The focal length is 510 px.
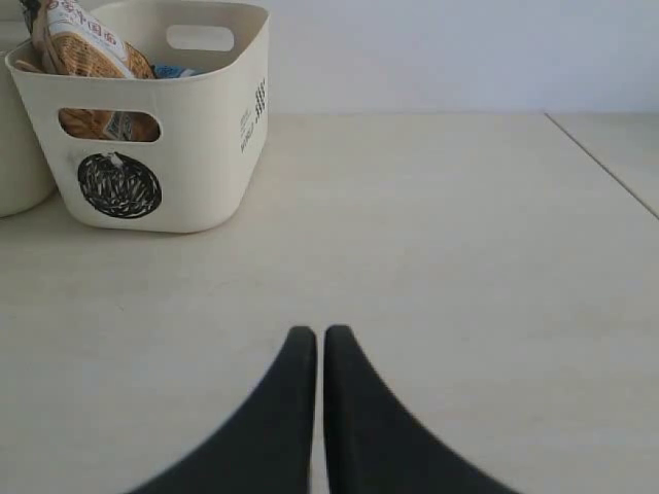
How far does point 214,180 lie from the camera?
0.426 metres

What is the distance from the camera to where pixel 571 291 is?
39.5cm

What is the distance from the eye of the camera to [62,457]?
0.917ft

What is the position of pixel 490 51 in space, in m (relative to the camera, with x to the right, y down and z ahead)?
(0.205, -0.217, 0.642)

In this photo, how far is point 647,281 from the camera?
0.406m

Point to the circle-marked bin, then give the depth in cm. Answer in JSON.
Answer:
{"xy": [206, 154], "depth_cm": 40.5}

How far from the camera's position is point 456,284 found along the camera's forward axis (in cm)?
40.0

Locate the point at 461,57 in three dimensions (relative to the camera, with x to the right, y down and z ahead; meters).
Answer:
(0.170, -0.212, 0.644)

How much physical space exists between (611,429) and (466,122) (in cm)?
44.6

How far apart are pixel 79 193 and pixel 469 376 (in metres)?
0.338

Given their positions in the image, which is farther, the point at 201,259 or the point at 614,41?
the point at 614,41

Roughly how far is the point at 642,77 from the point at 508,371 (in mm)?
534

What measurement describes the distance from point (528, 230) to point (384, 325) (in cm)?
18.7

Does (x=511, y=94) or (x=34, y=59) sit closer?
(x=34, y=59)

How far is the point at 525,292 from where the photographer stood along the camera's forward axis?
1.291 feet

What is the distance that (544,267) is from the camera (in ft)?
1.377

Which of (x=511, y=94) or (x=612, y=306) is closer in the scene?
(x=612, y=306)

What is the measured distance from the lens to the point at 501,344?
35.1 centimetres
